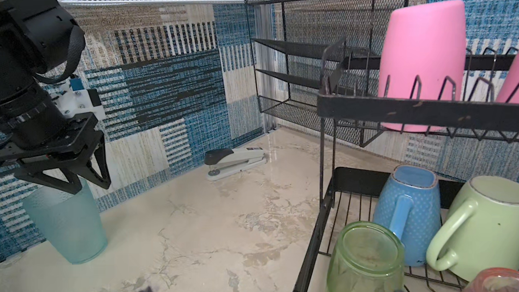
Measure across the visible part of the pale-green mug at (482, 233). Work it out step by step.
Actual span ≈ 12.2 cm
Edges: (465, 279), (504, 178)
Apparent span = √((504 − 465)² + (279 − 178)²) = 108 px
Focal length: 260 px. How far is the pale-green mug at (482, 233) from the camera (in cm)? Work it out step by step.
Depth = focal length × actual span ÷ apparent span = 260 × 12.2 ÷ 108 = 29.4 cm
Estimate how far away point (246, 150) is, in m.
0.620
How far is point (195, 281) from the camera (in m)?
0.374
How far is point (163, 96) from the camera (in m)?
0.626
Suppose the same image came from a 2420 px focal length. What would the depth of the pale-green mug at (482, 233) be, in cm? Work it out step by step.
Depth = focal length × actual span ÷ apparent span = 2420 × 12.2 ÷ 108 = 273.4 cm
